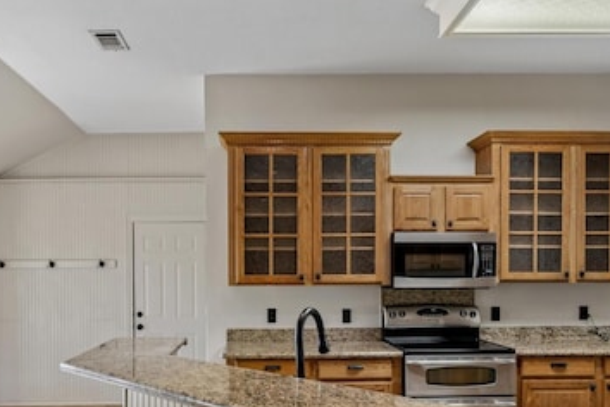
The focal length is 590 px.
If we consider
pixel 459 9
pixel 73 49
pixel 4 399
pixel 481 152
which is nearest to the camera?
pixel 459 9

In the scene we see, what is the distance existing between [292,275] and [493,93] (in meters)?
2.11

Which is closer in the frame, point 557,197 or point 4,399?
point 557,197

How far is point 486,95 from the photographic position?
4768 millimetres

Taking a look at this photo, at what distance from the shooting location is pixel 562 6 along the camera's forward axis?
332 centimetres

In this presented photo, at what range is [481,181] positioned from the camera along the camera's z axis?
14.3ft

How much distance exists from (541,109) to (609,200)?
2.87 feet

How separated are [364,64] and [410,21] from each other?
0.77 meters

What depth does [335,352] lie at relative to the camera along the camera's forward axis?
3819 millimetres

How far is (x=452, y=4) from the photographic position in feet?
10.4

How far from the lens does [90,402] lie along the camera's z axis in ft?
19.4

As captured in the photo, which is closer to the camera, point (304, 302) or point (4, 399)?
point (304, 302)

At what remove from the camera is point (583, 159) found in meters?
4.39

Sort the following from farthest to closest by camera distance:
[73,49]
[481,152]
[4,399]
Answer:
[4,399] > [481,152] > [73,49]

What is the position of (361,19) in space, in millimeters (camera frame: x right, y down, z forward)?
(314, -1059, 3657)

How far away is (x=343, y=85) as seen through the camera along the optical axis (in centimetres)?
466

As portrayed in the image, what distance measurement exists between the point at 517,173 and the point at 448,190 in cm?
50

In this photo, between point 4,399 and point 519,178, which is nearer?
point 519,178

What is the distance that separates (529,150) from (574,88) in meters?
0.81

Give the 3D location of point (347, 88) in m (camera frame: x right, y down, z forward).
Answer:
(0.30, -0.85, 4.66)

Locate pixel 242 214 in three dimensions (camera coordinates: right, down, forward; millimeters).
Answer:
(-443, 84, 4118)

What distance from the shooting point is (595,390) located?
13.0ft

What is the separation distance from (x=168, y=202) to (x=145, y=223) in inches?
12.7
